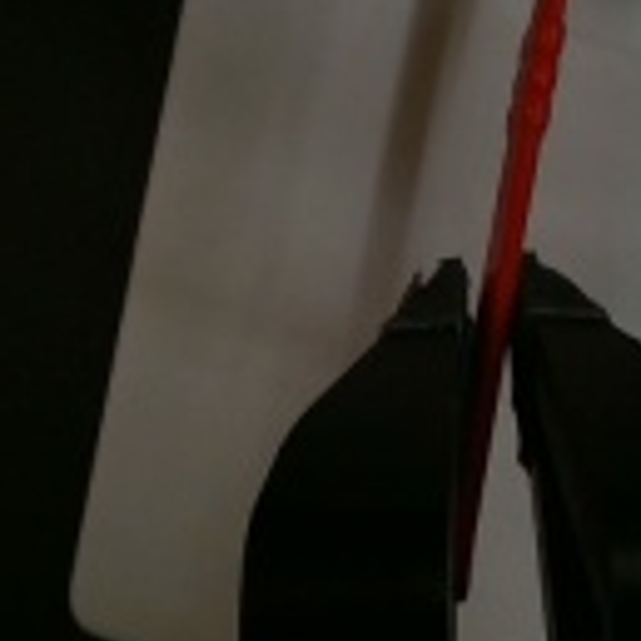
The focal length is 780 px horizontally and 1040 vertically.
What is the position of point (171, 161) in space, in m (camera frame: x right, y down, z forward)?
(-0.040, -0.032, 0.215)

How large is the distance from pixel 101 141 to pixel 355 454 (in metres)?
0.16

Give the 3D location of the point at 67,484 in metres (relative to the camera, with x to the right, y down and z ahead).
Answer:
(-0.068, 0.033, 0.228)

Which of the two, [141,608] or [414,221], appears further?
[141,608]

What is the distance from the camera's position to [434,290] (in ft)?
0.39

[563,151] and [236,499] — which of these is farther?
[236,499]

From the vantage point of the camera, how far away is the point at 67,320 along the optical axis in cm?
22.5

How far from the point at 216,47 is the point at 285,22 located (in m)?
0.02

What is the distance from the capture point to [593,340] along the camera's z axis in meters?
0.10

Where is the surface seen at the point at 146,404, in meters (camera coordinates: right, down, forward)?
(-0.046, 0.016, 0.220)

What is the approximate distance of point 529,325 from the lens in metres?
0.11

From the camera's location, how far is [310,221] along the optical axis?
0.21 metres

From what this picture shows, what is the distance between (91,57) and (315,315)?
0.269 ft

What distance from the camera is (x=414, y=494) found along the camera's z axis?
0.08 m

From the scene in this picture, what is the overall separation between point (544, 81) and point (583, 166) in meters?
0.08

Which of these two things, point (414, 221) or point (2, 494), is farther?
point (2, 494)

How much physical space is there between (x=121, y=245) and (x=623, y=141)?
0.14 meters

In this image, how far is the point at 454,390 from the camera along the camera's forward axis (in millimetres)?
94

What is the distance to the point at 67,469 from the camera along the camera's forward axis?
228 mm

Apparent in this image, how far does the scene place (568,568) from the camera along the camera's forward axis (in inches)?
4.28

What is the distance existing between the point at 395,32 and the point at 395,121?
0.02 meters
